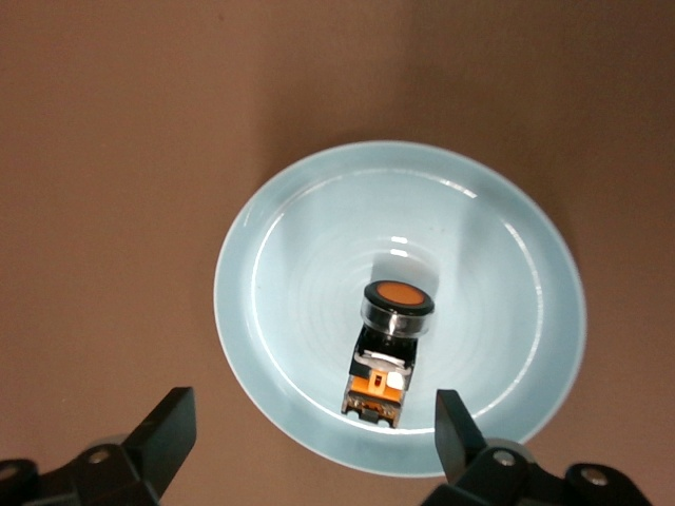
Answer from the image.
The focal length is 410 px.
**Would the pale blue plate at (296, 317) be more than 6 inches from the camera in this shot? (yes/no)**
Yes

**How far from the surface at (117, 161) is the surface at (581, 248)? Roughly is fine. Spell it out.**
Ten inches

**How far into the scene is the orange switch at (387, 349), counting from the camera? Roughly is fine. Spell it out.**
Seven inches

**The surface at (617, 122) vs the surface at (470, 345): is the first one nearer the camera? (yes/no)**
Yes

